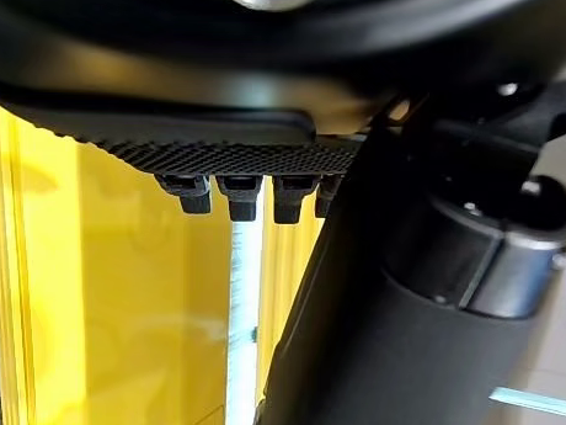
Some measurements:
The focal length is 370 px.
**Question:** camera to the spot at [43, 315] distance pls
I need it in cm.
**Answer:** 49.0

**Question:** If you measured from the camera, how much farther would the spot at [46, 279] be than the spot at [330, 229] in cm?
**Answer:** 42.6

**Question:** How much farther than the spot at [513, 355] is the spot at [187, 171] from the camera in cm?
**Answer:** 3.2

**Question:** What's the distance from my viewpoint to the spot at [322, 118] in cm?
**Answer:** 6.5

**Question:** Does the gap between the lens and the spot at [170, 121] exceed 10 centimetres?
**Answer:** no

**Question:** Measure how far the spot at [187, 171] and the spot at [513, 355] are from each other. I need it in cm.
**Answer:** 7.6

